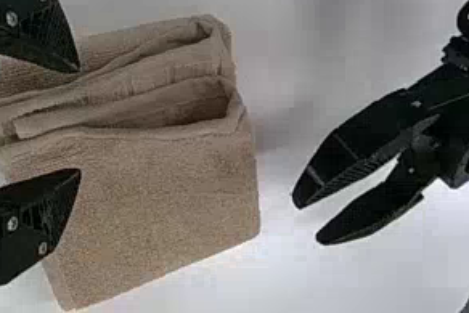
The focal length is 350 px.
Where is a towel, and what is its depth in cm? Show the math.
Pixel: (161, 193)
Endpoints: (90, 36), (145, 283)
Size in the image = sqrt((145 - 90)**2 + (283 - 36)**2) = 253 px
Actual size ~ 19.5 cm
Depth = focal length * actual size / size in the image = 350 * 19.5 / 253 = 27.0 cm
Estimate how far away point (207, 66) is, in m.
0.255
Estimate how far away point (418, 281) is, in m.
0.532
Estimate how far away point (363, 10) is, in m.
0.333
